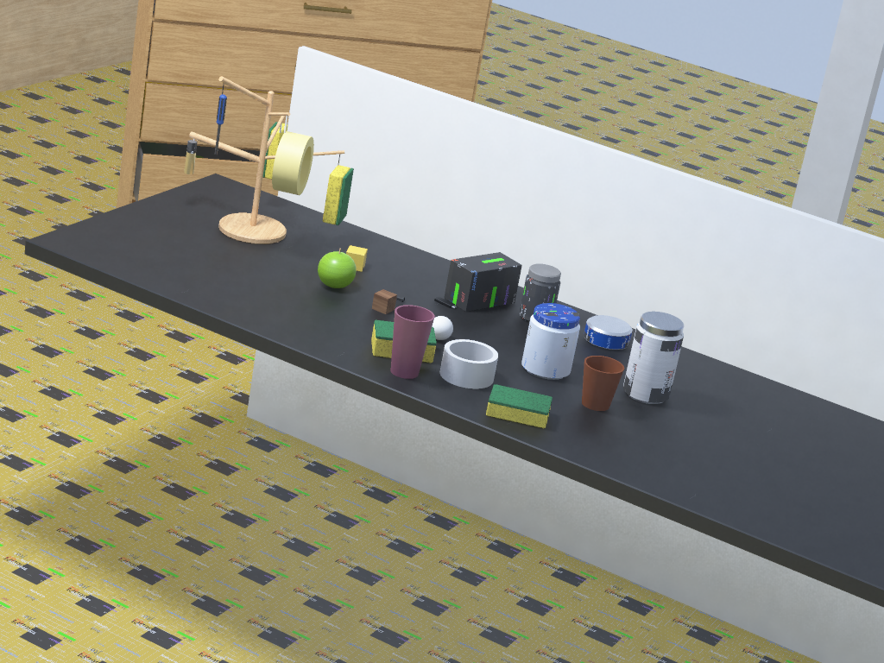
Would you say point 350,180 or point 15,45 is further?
point 15,45

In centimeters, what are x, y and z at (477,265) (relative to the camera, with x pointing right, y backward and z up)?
(6.6, -369.9, 12.2)

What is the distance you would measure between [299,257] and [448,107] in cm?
54.9

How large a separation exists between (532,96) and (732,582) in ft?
11.641

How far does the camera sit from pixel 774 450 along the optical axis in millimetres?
3371

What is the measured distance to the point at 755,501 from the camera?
3.187m

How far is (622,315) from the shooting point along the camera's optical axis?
4.071 meters

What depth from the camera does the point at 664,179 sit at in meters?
3.941

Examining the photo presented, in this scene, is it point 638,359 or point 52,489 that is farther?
point 52,489

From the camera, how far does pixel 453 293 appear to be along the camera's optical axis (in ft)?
12.180

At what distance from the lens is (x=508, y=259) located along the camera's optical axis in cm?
375.2

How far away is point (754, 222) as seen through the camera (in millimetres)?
3870

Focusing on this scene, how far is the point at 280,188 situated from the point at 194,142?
0.257 meters

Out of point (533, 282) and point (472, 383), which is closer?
point (472, 383)

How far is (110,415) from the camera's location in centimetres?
453.0

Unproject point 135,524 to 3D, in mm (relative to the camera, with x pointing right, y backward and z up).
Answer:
(-629, -4113, -395)

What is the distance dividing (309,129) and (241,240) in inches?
22.86
